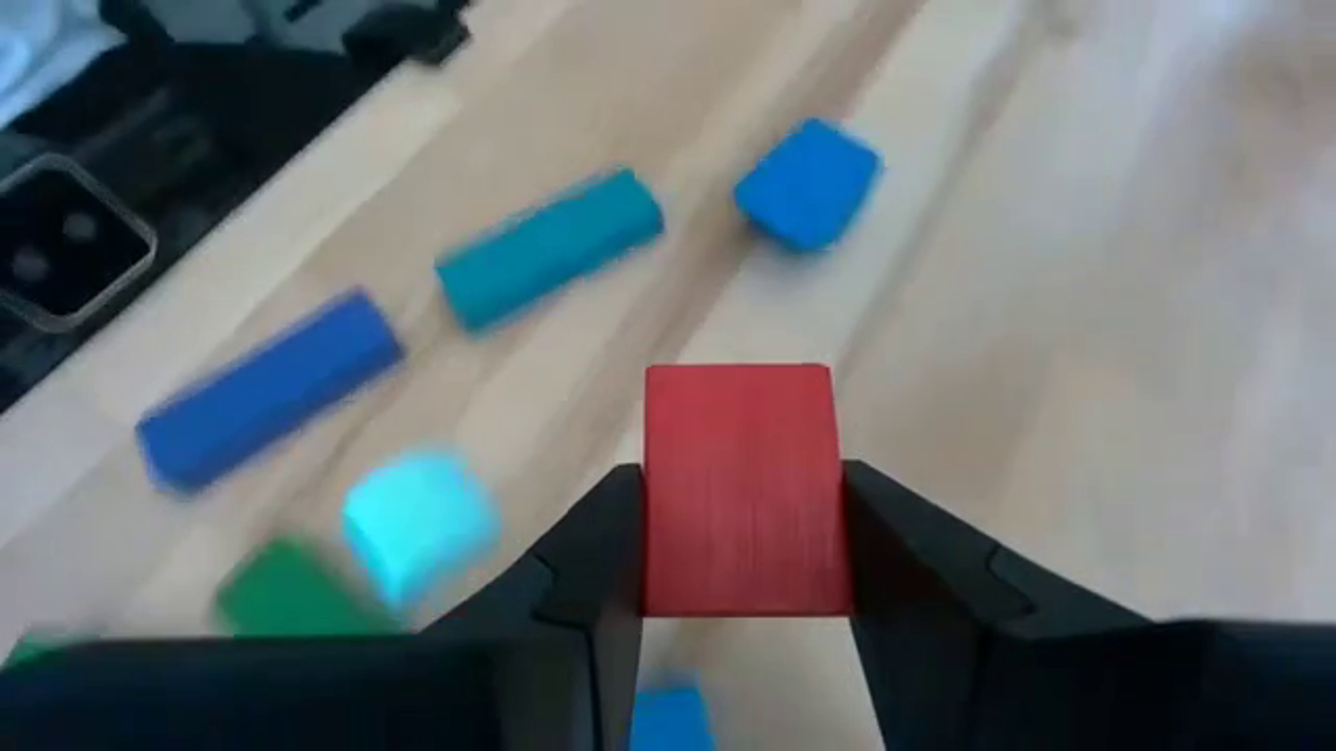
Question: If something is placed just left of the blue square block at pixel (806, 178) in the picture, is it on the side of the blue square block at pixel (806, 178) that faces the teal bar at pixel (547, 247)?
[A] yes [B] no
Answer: [A] yes

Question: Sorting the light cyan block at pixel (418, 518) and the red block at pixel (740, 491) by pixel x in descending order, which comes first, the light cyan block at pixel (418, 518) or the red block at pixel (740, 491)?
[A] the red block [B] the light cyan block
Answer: [A] the red block

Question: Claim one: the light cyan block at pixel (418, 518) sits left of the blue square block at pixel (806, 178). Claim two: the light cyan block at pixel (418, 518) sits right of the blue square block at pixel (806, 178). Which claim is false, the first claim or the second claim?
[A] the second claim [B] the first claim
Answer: [A] the second claim

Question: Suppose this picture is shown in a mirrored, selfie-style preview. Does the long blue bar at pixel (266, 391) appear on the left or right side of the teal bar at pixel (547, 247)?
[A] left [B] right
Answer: [B] right

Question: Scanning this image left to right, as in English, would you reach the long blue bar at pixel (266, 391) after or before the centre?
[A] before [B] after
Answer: [A] before

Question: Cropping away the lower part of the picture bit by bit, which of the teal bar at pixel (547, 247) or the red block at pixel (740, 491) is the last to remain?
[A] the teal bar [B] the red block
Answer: [A] the teal bar

